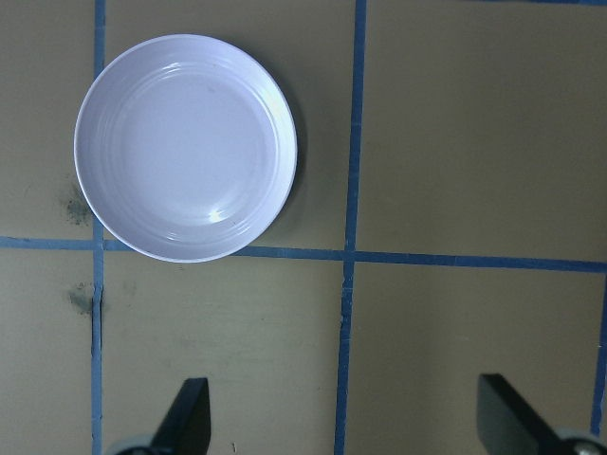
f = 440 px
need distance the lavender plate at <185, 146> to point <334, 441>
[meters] Just about 0.317 m.
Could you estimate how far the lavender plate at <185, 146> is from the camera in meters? The depth is 0.409 m.
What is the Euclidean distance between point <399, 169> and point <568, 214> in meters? Looks like 0.160 m.
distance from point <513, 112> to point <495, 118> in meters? About 0.017 m.
